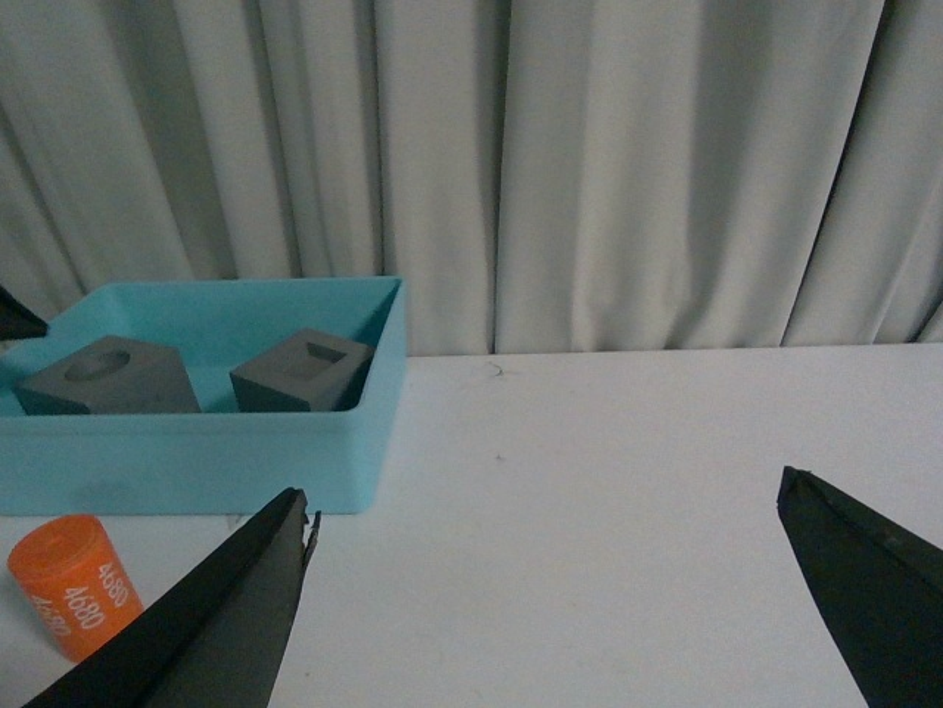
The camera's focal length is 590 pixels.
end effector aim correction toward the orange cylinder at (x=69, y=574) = left by 8.9 inches and down by 7.4 inches
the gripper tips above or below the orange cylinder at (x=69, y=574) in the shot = above
